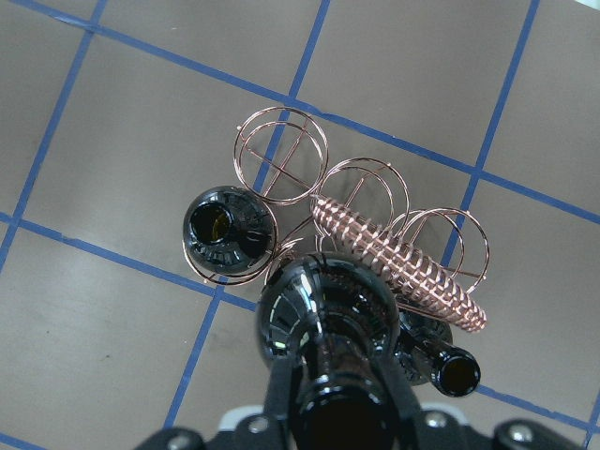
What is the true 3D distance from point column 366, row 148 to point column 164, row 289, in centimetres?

28.3 cm.

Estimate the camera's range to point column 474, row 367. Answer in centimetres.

25.5 cm.

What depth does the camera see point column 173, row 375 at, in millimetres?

495 mm.

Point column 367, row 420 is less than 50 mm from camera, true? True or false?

False.

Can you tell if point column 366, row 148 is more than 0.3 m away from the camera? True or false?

True.

